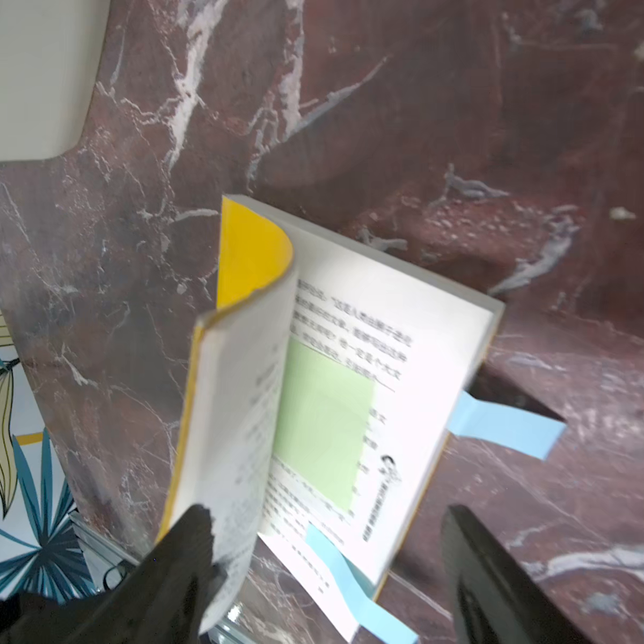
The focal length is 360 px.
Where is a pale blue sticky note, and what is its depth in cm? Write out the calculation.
Position in the image: (514, 427)
Opposite edges: (500, 444), (512, 407)
Size in the image = sqrt((512 - 500)**2 + (444 - 407)**2) = 39 px
Actual size ~ 1.6 cm
Depth = focal length * actual size / size in the image = 360 * 1.6 / 39 = 14.8 cm
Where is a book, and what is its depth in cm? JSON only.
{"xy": [339, 345], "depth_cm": 16.7}
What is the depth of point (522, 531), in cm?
15.8
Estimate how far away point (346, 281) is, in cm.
15.8
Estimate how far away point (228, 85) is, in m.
0.186
